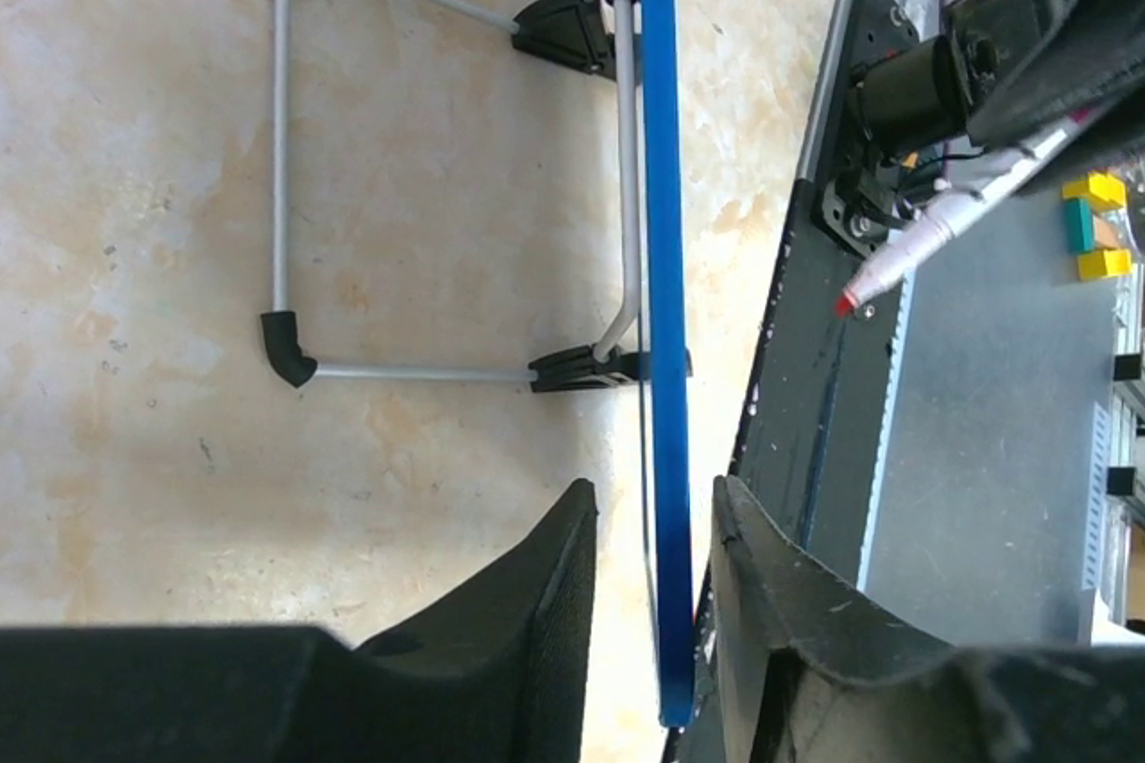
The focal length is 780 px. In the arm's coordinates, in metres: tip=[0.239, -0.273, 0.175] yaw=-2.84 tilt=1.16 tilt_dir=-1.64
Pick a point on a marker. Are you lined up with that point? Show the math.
Marker: pixel (957, 208)
Where the gripper would land if it went straight down: (359, 505)
Offset right in the picture ≈ 0.074 m
Offset up in the picture ≈ 0.069 m
Picture right, in the arm's axes = (cos(yaw), sin(yaw)) = (cos(-2.84), sin(-2.84)) = (-0.955, -0.297)
Picture up, in the arm's axes = (-sin(yaw), cos(yaw)) = (0.297, -0.955)
Move = offset right * picture right + offset up * picture up = 0.074 * (-0.955, -0.297) + 0.069 * (0.297, -0.955) = (-0.050, -0.088) m
Target = tip + move = (0.239, -0.273) + (-0.050, -0.088) = (0.189, -0.361) m
Distance to move = sqrt((-0.050)^2 + (-0.088)^2) = 0.101 m
Lined up (within 0.02 m)? 0.101 >= 0.02, so no
